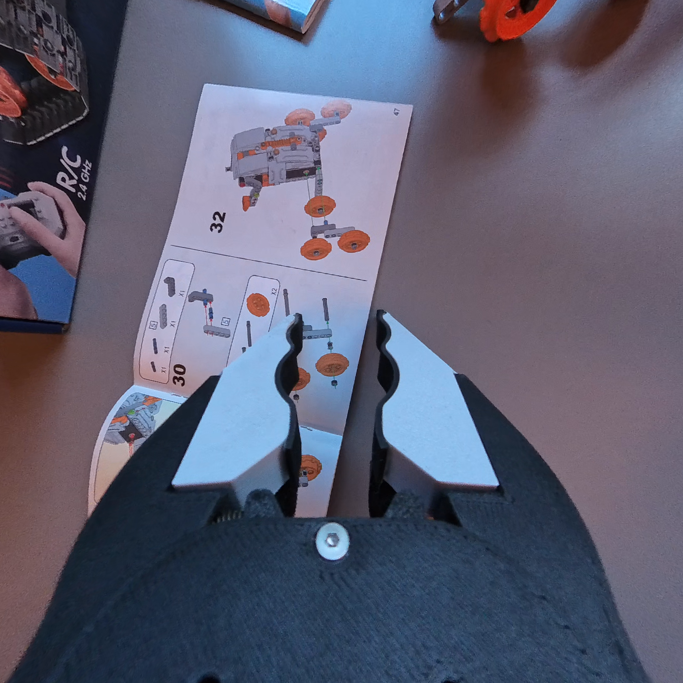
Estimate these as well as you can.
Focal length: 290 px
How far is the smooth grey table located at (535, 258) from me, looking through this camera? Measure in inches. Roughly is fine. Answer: 6 inches
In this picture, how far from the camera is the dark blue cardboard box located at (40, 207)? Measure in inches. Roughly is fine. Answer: 6 inches
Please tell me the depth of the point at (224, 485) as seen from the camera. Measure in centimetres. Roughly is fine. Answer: 6 centimetres
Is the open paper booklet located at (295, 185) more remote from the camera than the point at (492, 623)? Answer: Yes
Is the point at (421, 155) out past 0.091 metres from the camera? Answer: Yes
